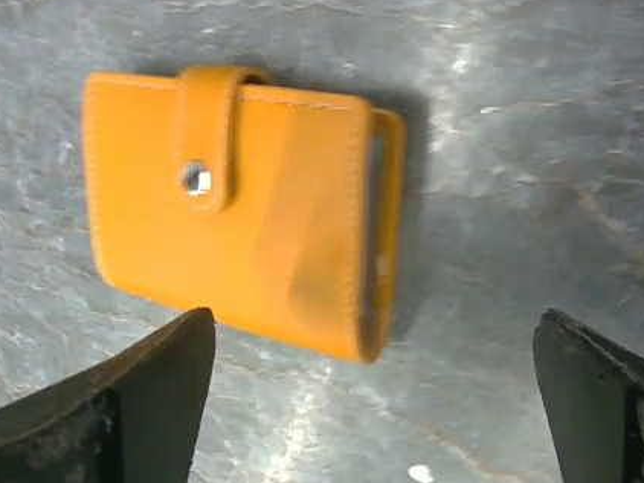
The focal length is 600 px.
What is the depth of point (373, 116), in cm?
14.8
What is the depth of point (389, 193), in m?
0.163
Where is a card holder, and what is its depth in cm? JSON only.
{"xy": [246, 196], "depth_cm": 16.7}
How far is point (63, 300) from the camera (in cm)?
25.0
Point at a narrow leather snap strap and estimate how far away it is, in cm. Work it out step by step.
Pixel: (208, 89)
Opposite edges: (217, 208), (225, 66)
Apparent size = √((225 − 217)² + (208 − 66)²) = 142 px
Physical size ≈ 3.9 cm
Distance = focal length × physical size / apparent size = 600 × 3.9 / 142 = 16.5 cm
